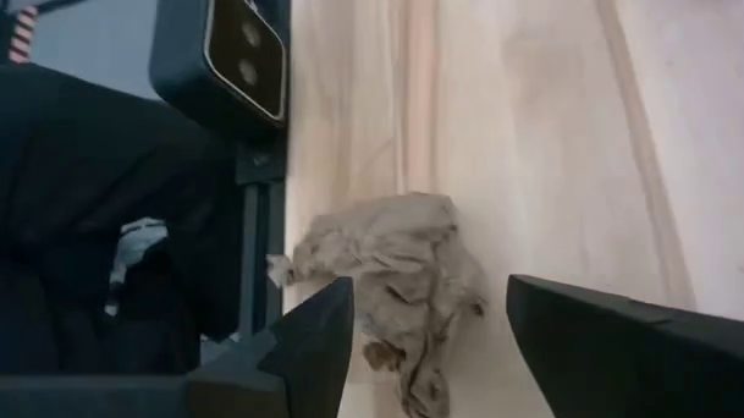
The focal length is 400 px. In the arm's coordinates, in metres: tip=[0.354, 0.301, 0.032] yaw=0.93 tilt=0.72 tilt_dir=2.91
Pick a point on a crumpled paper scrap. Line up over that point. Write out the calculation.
Crumpled paper scrap: at (397, 287)
Spot straight below the gripper: (439, 294)
Gap right in the picture ≈ -0.011 m
Gap up in the picture ≈ 0.002 m
Picture right, in the arm's axes = (cos(yaw), sin(yaw)) = (cos(0.93), sin(0.93)) = (0.598, 0.802)
Picture up, in the arm's axes = (-sin(yaw), cos(yaw)) = (-0.802, 0.598)
Move = gap right · picture right + gap up · picture up = -0.011 · (0.598, 0.802) + 0.002 · (-0.802, 0.598) = (-0.008, -0.008) m
Goal = tip + move = (0.354, 0.301) + (-0.008, -0.008) = (0.346, 0.293) m
Distance to move = √((-0.008)² + (-0.008)²) = 0.011 m
Lined up before the move (within 0.02 m)? 0.011 < 0.02, so yes
